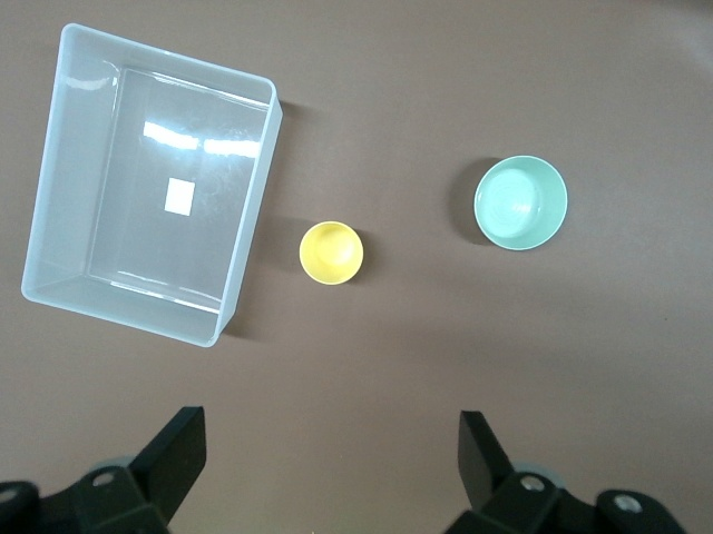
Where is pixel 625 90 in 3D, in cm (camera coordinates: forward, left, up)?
(57.2, -35.5, 24.3)

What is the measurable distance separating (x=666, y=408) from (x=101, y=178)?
2.882 ft

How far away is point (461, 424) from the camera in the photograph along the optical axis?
0.475ft

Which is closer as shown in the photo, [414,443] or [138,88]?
[138,88]

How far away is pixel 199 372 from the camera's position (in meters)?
0.628

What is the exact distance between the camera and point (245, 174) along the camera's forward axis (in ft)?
1.930

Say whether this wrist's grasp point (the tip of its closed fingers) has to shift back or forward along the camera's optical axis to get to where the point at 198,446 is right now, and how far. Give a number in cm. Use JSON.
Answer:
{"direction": "back", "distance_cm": 1.8}

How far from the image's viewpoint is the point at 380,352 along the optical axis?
62.4 centimetres

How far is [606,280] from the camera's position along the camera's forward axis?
609mm

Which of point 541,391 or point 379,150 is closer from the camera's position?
point 379,150

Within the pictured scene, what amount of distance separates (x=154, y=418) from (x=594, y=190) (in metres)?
0.713

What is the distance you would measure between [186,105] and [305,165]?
17.7 cm

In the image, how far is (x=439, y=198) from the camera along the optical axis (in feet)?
1.947

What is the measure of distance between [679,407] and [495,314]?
316mm

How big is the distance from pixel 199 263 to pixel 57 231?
0.174 m

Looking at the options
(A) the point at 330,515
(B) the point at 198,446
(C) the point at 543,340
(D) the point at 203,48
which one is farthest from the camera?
(A) the point at 330,515

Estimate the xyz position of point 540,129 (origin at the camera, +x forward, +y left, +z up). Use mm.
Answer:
(580, -244, 192)

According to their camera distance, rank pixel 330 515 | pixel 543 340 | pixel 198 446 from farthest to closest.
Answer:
pixel 330 515
pixel 543 340
pixel 198 446

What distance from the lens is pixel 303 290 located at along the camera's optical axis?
2.008ft

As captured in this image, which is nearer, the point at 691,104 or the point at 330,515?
the point at 691,104

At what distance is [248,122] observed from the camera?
578 millimetres

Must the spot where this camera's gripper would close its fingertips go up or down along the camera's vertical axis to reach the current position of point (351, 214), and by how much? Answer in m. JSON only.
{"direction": "up", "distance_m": 0.142}

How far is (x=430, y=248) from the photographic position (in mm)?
603

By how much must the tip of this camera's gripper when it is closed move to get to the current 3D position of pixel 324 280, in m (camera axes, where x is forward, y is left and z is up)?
(0.376, 0.034, 0.051)

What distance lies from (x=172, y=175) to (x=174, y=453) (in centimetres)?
53.8

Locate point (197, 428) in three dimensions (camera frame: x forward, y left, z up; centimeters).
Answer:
(14.4, 5.5, -5.3)

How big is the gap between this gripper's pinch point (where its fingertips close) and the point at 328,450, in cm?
52.5
